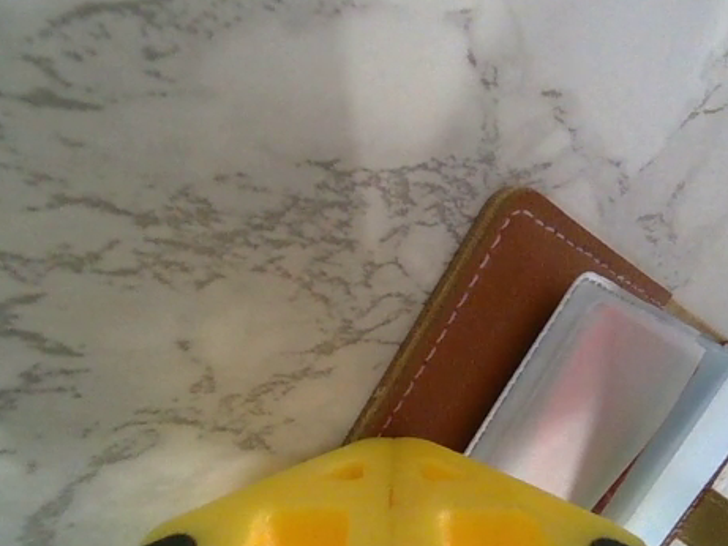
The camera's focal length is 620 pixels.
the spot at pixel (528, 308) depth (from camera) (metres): 0.09
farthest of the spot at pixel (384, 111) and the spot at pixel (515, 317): spot at pixel (515, 317)
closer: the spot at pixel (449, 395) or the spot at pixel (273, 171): spot at pixel (273, 171)
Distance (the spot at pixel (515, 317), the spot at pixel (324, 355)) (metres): 0.03
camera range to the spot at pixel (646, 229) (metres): 0.11
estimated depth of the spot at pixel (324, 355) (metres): 0.08
